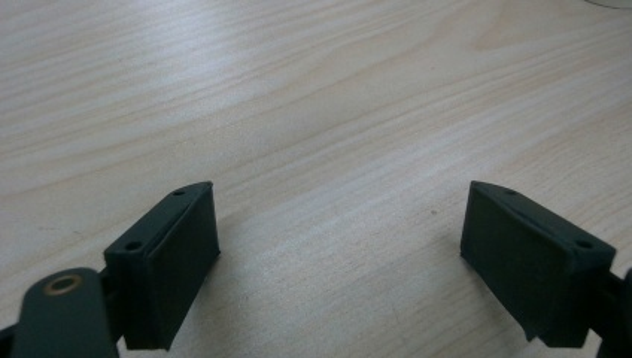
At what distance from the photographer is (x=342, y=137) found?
123mm

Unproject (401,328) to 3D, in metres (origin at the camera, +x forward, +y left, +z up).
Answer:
(0.091, -0.024, -0.042)

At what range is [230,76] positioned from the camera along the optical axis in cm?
13.8

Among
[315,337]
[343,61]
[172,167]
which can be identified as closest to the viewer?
[315,337]

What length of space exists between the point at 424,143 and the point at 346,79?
0.142ft

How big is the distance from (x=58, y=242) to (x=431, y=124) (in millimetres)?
136

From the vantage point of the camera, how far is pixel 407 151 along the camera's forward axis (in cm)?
12.1

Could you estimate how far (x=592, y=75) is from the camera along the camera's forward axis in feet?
0.467

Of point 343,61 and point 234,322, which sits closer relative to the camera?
point 234,322

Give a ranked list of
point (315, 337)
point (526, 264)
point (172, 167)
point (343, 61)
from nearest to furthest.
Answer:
point (526, 264)
point (315, 337)
point (172, 167)
point (343, 61)

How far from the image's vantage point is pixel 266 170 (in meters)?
0.116

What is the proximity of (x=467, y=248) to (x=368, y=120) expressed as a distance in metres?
0.059

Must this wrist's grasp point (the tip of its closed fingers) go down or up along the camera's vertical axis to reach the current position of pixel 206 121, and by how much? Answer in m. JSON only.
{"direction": "up", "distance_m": 0.030}

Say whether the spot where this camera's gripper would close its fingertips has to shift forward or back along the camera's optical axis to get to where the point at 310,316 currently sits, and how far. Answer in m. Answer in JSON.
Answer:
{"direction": "back", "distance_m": 0.021}

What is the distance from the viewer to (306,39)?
0.495ft

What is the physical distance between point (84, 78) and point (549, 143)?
0.191 m

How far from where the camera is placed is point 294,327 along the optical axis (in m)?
0.091

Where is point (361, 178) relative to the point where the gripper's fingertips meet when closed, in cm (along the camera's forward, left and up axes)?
(0.1, -0.6, 0.8)

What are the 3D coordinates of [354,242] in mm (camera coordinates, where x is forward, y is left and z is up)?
(103, -12, -20)

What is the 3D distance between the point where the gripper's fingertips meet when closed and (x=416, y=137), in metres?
0.039

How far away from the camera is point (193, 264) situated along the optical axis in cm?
7.5

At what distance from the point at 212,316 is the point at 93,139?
0.271ft

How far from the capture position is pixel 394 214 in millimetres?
108

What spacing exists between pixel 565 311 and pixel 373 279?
0.047 metres

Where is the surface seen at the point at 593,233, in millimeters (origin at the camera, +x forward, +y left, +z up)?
(106, -92, -18)

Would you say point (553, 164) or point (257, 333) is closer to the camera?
point (257, 333)

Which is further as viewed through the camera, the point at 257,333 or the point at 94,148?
the point at 94,148
